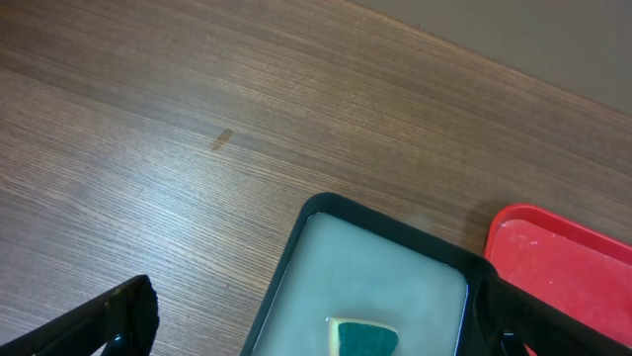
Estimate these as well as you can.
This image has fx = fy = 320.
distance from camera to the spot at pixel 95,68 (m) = 0.343
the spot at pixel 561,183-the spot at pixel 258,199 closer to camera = spot at pixel 258,199
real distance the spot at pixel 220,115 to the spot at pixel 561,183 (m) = 0.400
